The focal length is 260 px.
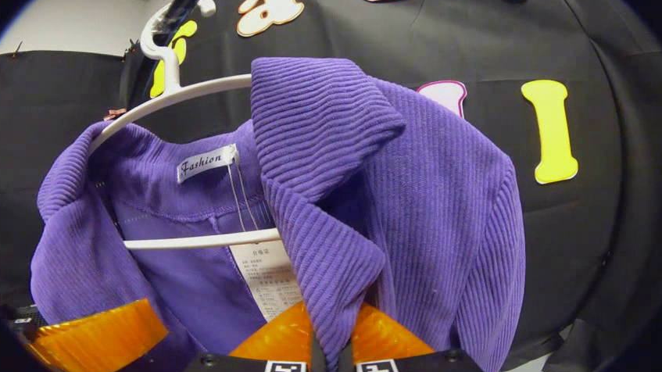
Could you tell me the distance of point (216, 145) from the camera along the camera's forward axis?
0.501ft

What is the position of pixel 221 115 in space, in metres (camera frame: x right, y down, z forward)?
(-0.313, -0.229, 0.644)

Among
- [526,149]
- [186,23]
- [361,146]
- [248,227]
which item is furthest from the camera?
[186,23]

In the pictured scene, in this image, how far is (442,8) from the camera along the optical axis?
46.1 centimetres

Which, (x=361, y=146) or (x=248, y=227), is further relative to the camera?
(x=248, y=227)

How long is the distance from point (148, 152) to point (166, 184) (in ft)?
0.118

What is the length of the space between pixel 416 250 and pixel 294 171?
7.0cm

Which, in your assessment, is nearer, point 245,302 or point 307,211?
point 307,211

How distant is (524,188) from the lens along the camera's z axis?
1.523 ft

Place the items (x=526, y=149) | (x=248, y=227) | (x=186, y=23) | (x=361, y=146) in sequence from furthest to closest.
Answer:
1. (x=186, y=23)
2. (x=526, y=149)
3. (x=248, y=227)
4. (x=361, y=146)

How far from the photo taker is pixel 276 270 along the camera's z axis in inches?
5.45

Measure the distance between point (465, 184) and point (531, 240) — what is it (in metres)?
0.582

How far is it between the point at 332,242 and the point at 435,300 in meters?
0.071

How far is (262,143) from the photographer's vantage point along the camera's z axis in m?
0.097

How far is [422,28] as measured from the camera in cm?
48.8

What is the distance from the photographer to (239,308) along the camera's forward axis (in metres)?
0.147

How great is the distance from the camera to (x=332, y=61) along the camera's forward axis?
110mm

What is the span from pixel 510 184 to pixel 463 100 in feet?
1.559

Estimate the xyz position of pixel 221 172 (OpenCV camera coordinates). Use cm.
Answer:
(-6.7, -0.9, 14.3)

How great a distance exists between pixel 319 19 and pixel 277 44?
0.466 ft

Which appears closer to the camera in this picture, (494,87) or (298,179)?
(298,179)

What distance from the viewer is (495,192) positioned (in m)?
0.115

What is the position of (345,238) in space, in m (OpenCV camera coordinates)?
(0.005, 0.023, 0.095)
